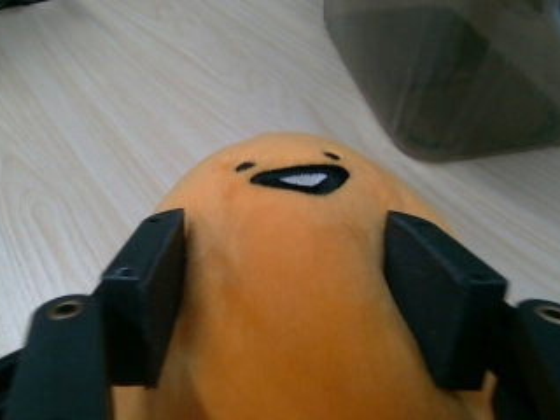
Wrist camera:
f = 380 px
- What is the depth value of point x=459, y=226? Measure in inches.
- 8.4 in
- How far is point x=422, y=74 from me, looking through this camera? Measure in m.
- 0.206 m
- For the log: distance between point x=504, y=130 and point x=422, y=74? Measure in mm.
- 62 mm
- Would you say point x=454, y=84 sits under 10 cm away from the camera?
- no
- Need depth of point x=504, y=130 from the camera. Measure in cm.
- 22.6 cm
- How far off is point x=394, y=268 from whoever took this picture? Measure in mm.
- 94 mm
